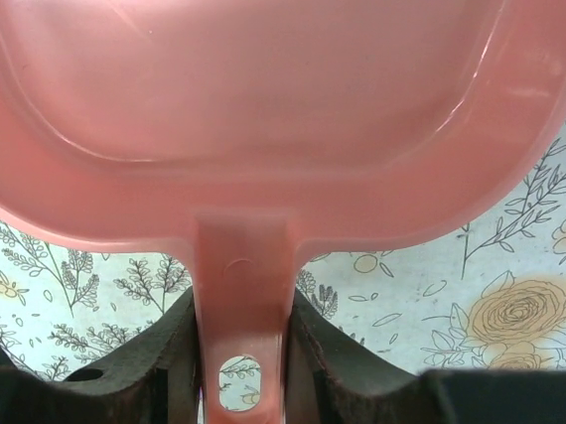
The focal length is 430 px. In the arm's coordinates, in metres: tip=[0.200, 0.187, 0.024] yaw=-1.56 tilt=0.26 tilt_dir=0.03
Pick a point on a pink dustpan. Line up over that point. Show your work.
Pink dustpan: pixel (244, 135)
Where the gripper would land: (242, 294)
Offset right in the picture ≈ 0.002 m
Offset up in the picture ≈ 0.052 m
Picture right, in the arm's axes = (cos(yaw), sin(yaw)) = (cos(-1.56), sin(-1.56)) = (0.011, -1.000)
Picture up, in the arm's axes = (-sin(yaw), cos(yaw)) = (1.000, 0.011)
Move = offset right × picture right + offset up × picture up = 0.002 × (0.011, -1.000) + 0.052 × (1.000, 0.011) = (0.052, -0.001) m
Target = tip + move = (0.200, 0.187) + (0.052, -0.001) = (0.252, 0.186) m
Distance to move = √(0.052² + (-0.001)²) = 0.052 m
Already lined up (within 0.02 m)? 0.052 ≥ 0.02, so no
